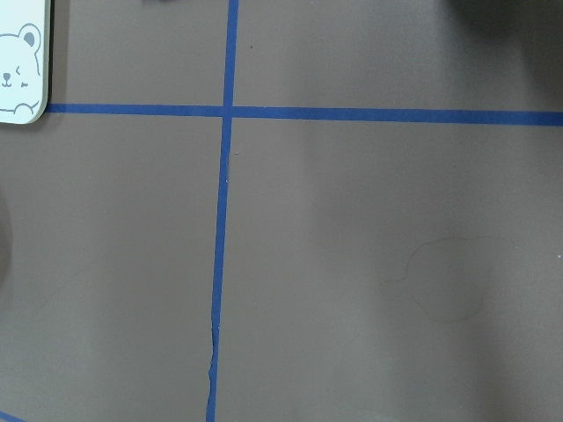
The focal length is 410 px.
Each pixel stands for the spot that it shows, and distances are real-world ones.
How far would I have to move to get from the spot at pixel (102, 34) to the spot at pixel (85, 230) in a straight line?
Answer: 21.0 cm
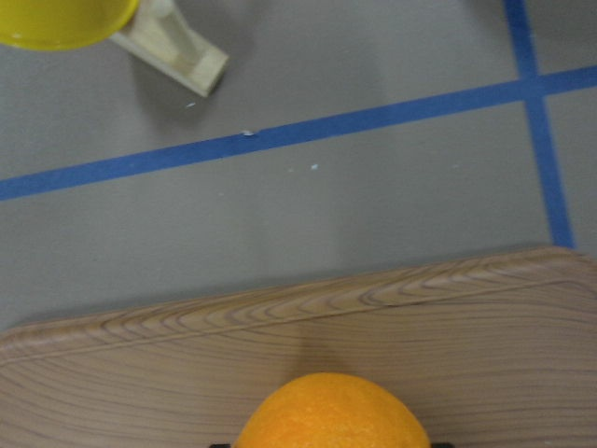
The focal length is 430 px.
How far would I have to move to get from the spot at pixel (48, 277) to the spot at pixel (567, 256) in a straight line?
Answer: 24.2 cm
